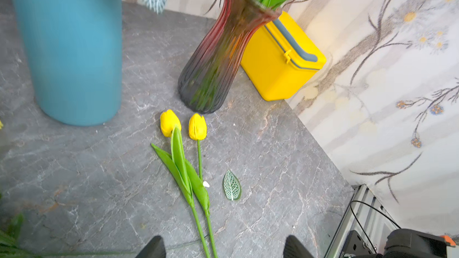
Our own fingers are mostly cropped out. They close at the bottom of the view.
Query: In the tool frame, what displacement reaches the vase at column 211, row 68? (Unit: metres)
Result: 0.018 m to the left; 0.048 m up; 0.273 m forward.
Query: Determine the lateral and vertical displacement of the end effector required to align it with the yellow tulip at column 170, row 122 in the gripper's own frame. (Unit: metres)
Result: 0.084 m to the left; 0.024 m down.
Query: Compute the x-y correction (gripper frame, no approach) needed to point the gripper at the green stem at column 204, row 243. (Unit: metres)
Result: 0.025 m to the left; 0.144 m down.
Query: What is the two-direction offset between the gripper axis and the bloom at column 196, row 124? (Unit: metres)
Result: 0.044 m to the left; 0.035 m down.
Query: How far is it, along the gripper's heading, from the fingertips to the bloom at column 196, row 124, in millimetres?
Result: 240 mm.
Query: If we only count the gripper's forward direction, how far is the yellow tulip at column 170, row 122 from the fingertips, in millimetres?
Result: 221 mm.
